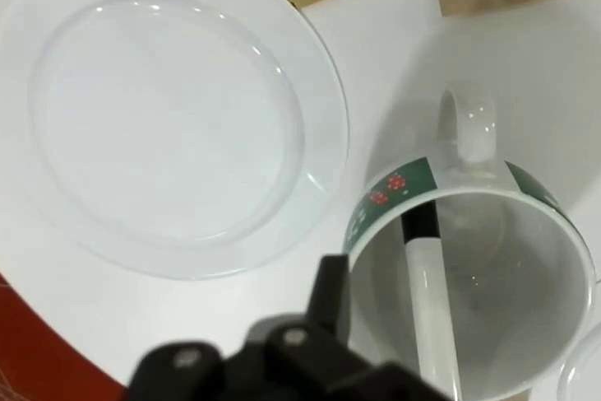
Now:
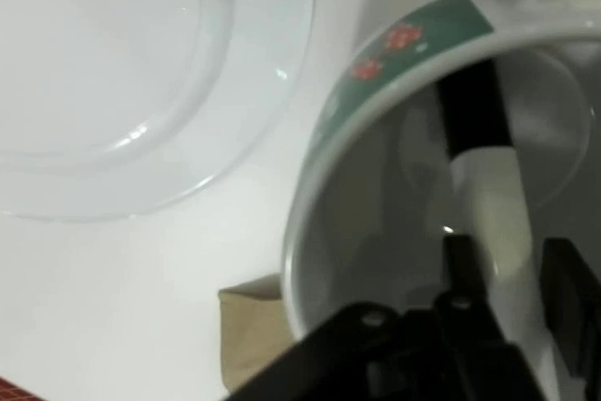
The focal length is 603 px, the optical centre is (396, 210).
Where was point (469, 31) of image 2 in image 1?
[426, 187]
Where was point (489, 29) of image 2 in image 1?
[435, 187]
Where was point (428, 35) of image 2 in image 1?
[408, 185]
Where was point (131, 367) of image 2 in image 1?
hidden
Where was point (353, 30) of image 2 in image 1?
[368, 167]
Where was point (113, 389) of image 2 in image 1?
hidden
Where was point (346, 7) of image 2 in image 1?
[365, 155]
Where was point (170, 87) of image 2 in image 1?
[261, 199]
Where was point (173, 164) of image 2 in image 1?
[258, 243]
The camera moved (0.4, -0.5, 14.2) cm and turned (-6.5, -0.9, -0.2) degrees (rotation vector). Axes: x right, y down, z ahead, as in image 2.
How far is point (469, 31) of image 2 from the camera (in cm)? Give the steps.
Same point in image 1: (426, 187)
Lens distortion: small
Without the rotation = (426, 187) rotated by (6.5, 0.9, 0.2) degrees = (436, 118)
Disparity in y = 118 - 31 = 87 px
Pixels from centre = 118 - 210 = -92 px
Depth = (focal length * move down - pixels from centre * move ahead) / disparity = (603 * (-0.5) - (-92) * 14.2) / 87 = (-301.5 - (-1306.4)) / 87 = 1004.9 / 87 = 11.6 cm
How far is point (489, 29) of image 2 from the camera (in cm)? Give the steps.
Same point in image 1: (435, 187)
Lens distortion: small
Without the rotation = (435, 187) rotated by (6.5, 0.9, 0.2) degrees = (445, 118)
Disparity in y = 118 - 29 = 89 px
Pixels from centre = 118 - 210 = -92 px
Depth = (focal length * move down - pixels from centre * move ahead) / disparity = (603 * (-0.5) - (-92) * 14.2) / 89 = (-301.5 - (-1306.4)) / 89 = 1004.9 / 89 = 11.3 cm
